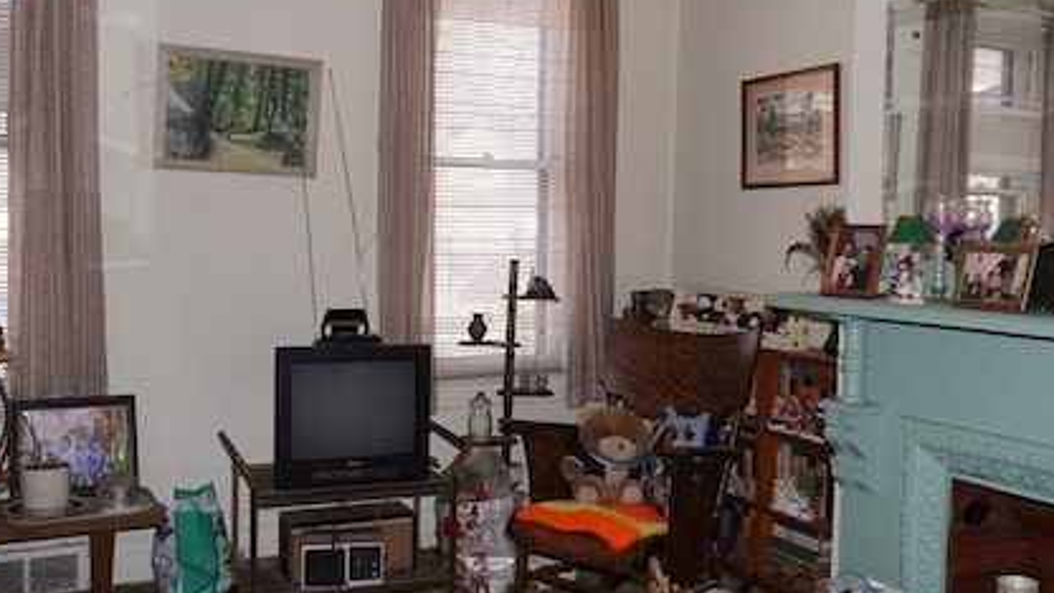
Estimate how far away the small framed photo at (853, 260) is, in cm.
337.1
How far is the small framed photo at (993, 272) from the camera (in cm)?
291.0
